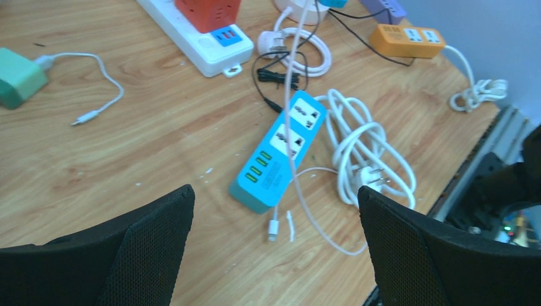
Query: What's the spacing between the jaw tips and the long white power strip?
[A] 25 centimeters
[B] 12 centimeters
Result: A
Query: I need to know whether the blue USB socket block located at (258, 187) is less than 30 centimeters from the hand's fingertips.
[A] Yes
[B] No
Result: A
Query: The green plug sits on which side of the fingers, left or right?
[A] left
[B] right
Result: A
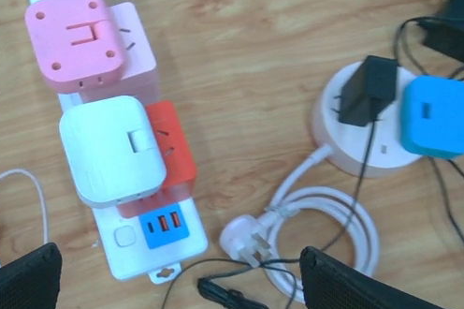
Query: What's the spacing between the jaw tips and the pink plug located at (78, 46)?
[A] 8 centimeters
[B] 39 centimeters
[C] 85 centimeters
[D] 18 centimeters
Result: D
Query: I need to know whether the long white power strip located at (136, 260) is less than 30 centimeters from the hand's fingertips.
[A] Yes
[B] No
Result: A
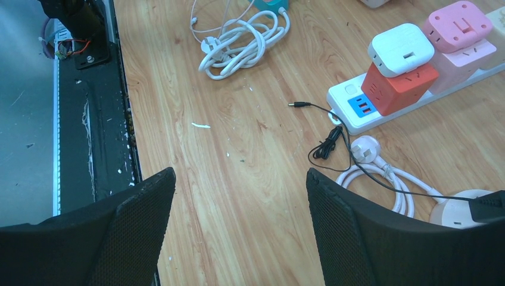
Query: What's the spacing between the jaw tips and the long white power strip located at (351, 105)?
[A] 60 centimeters
[B] 28 centimeters
Result: B
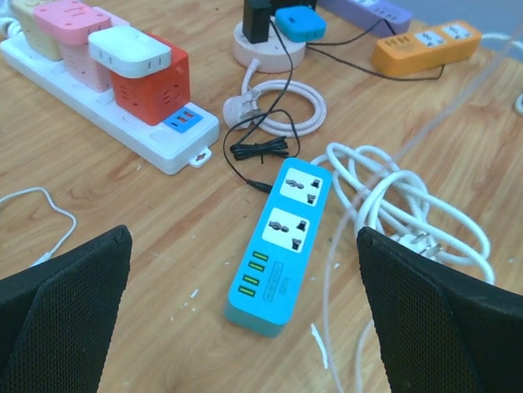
Query: What's the spacing between the jaw tips and the pink plug located at (67, 18)?
[A] 22 centimeters
[B] 33 centimeters
[C] 49 centimeters
Result: B
